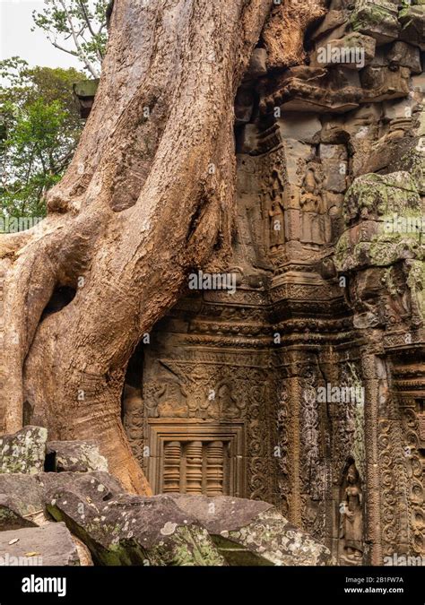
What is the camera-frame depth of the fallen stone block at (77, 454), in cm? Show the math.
Edges: (46, 456), (103, 456)
True size parallel to the image plane ≈ 31.5 cm
Apparent size = 103 − 46 = 57 px
Focal length ≈ 780 px
Depth = focal length × true size / apparent size = 780 × 31.5 / 57 = 431.1 cm
